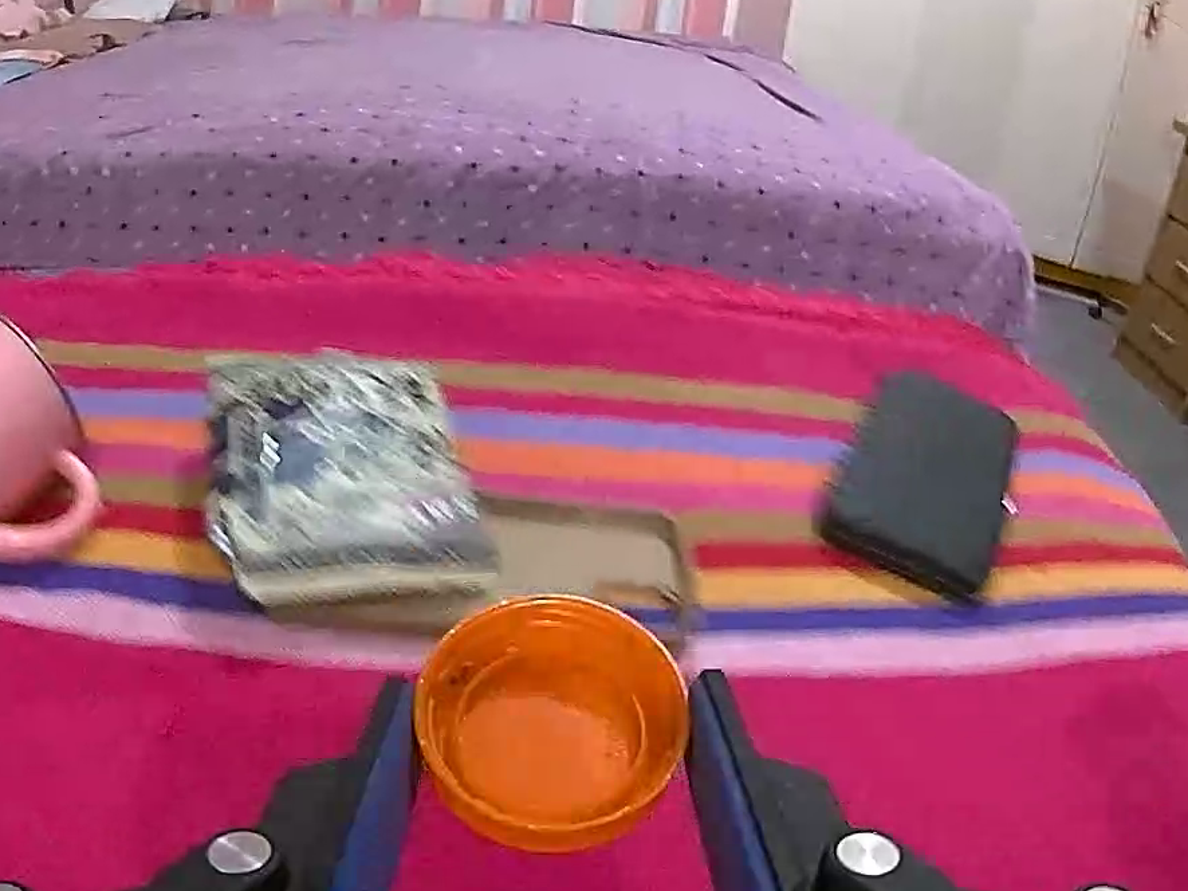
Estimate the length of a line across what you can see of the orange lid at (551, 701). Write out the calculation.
Physical span ≈ 3.9 cm
Opposite edges: (551, 596), (551, 854)
Apparent span = 854 - 596 = 258 px
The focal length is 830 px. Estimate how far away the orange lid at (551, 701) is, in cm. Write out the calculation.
Distance = focal length · physical span / apparent span = 830 · 3.9 / 258 = 12.5 cm
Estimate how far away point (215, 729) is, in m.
0.227
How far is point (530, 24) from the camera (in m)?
2.212
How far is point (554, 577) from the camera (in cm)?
29.3
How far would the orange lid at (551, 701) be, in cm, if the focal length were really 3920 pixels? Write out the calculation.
Distance = focal length · physical span / apparent span = 3920 · 3.9 / 258 = 59.3 cm
